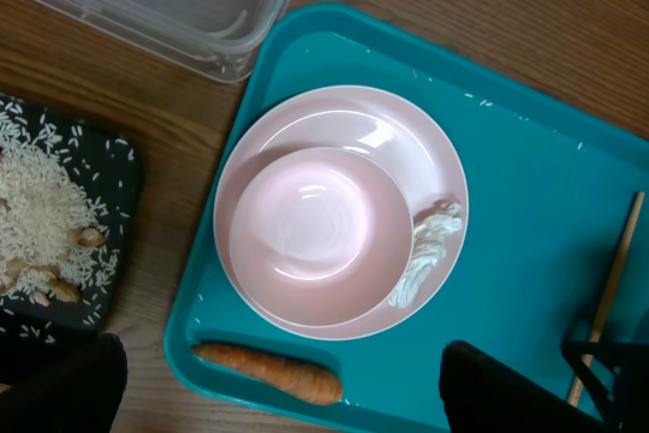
Measuring sideways from the teal tray near (560,167), which edge of the frame, right or left, could a ruler reach only in the longest distance?

Left

If the teal tray near (560,167) were knocked straight sideways toward the closer of the photo's left and right edges, which edge would it head for, left or right?

Right

